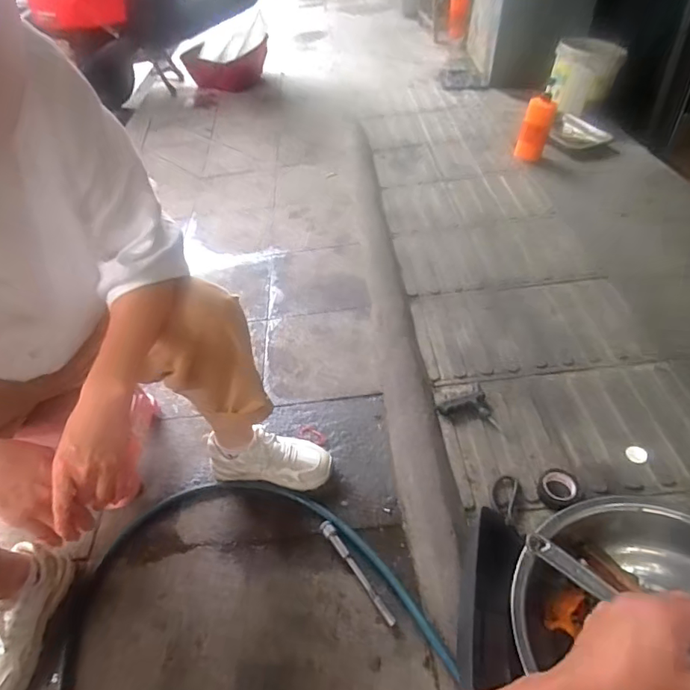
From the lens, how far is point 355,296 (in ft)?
4.228

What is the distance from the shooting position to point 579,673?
0.315 metres

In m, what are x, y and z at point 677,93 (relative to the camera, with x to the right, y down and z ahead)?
(1.069, -0.808, 1.604)

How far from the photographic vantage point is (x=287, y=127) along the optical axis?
6.628 feet

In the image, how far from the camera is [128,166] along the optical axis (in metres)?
0.556

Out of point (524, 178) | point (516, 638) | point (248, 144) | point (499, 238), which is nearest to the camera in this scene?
point (516, 638)

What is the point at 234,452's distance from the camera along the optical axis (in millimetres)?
881

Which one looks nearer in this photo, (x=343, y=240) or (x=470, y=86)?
(x=343, y=240)

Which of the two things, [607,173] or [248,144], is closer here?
[607,173]

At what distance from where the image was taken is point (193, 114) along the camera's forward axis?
2134 mm

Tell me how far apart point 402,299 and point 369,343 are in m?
0.165

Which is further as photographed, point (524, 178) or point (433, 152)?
point (433, 152)

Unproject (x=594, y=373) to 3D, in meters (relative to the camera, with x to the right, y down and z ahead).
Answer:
(0.520, 0.060, 1.042)

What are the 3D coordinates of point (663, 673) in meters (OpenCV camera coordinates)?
(0.191, 0.197, 0.300)

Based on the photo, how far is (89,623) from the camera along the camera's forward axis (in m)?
0.776

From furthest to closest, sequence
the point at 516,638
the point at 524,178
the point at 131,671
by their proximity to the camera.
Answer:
the point at 524,178, the point at 131,671, the point at 516,638

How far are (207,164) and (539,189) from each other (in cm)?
116.2

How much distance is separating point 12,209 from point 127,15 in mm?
2229

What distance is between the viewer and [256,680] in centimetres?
72.5

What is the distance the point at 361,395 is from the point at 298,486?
0.784 ft

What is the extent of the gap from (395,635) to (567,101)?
6.172 feet

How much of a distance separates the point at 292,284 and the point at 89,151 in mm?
842

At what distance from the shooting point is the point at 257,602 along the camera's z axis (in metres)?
0.802
